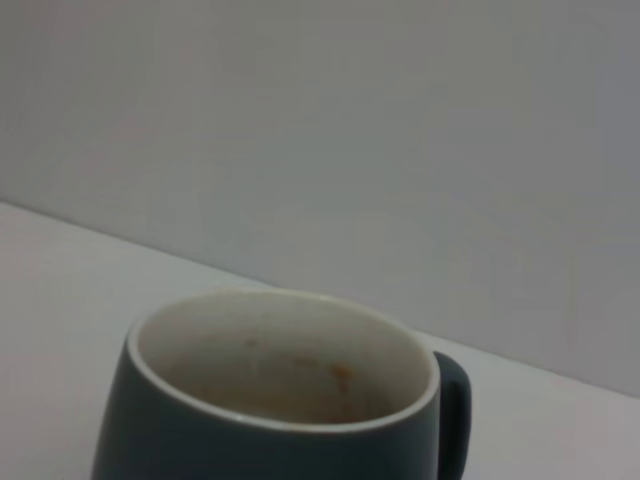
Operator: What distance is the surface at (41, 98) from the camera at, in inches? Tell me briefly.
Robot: The camera is separated from the surface at (41, 98) by 20.5 in.
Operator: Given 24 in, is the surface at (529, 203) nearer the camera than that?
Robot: Yes
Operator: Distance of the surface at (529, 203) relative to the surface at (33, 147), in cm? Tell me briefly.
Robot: The straight-line distance between the surface at (33, 147) and the surface at (529, 203) is 42.1 cm.
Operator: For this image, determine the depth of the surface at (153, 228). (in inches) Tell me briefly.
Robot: The z-distance from the camera to the surface at (153, 228) is 19.8 in.
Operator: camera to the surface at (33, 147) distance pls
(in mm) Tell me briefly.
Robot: The camera is separated from the surface at (33, 147) by 539 mm.
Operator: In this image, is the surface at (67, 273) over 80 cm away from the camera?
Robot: No
